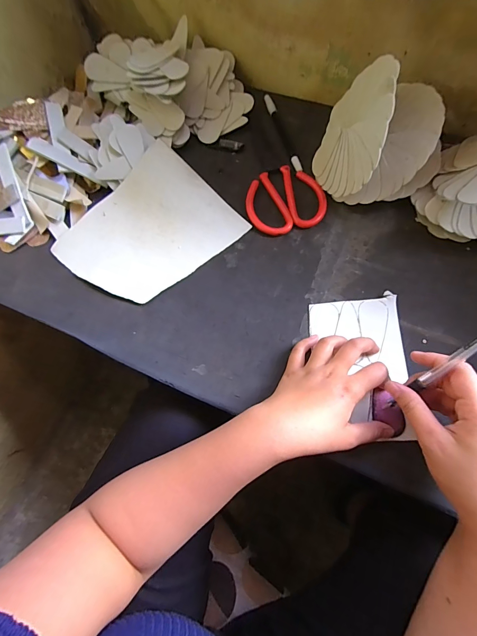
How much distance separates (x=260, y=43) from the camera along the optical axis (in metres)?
0.427

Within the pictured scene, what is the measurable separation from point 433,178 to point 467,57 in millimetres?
129

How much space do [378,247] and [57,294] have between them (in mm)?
386

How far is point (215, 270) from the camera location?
381mm

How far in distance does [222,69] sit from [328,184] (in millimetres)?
231

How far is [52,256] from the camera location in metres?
0.397

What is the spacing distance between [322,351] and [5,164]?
45.4 cm

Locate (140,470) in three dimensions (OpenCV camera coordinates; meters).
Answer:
(-0.094, 0.146, 0.302)

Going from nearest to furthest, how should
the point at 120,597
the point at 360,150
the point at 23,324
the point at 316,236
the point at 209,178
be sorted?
the point at 120,597 → the point at 360,150 → the point at 316,236 → the point at 209,178 → the point at 23,324

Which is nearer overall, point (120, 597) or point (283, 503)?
point (120, 597)

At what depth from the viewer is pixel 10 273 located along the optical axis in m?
0.392

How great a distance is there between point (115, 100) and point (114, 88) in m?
0.017

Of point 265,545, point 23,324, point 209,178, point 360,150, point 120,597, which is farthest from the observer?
point 265,545

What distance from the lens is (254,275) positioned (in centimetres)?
38.1

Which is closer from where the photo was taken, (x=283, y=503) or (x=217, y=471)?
(x=217, y=471)

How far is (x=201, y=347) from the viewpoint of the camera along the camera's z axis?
13.79 inches

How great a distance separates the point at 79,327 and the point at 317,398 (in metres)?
0.261

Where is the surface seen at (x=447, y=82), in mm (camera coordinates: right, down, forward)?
(251, -284, 380)

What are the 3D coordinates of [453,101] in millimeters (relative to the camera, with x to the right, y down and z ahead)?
(270, -271, 396)

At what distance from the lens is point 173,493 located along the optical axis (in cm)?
27.3

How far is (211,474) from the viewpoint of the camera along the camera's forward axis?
269mm

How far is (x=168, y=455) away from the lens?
303mm

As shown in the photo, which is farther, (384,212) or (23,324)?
(23,324)
